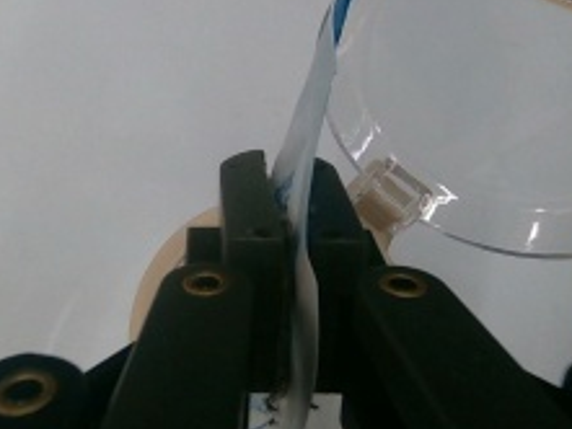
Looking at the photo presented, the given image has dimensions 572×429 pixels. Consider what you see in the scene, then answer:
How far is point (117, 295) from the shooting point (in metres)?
0.235

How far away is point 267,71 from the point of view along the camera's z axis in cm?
28.0

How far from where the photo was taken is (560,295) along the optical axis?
28.0cm

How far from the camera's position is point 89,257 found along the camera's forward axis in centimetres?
23.7

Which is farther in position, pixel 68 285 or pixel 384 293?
pixel 68 285

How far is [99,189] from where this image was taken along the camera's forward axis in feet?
0.807

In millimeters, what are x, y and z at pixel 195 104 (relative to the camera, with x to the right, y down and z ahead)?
(-44, -53, 267)

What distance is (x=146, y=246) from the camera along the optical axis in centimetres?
24.3

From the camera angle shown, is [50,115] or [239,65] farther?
[239,65]

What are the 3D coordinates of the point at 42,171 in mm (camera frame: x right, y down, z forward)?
(-109, -19, 243)

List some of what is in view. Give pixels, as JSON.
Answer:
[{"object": "flat printed pouch", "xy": [306, 127]}]

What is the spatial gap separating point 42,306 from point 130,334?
0.130 ft

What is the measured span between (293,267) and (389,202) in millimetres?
73

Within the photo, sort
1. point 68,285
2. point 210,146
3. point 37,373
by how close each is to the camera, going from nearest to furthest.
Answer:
point 37,373 < point 68,285 < point 210,146

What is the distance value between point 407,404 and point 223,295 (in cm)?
2.7

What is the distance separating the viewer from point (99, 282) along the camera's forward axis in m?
0.235

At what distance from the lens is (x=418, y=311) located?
0.246 feet

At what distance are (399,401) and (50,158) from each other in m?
0.220
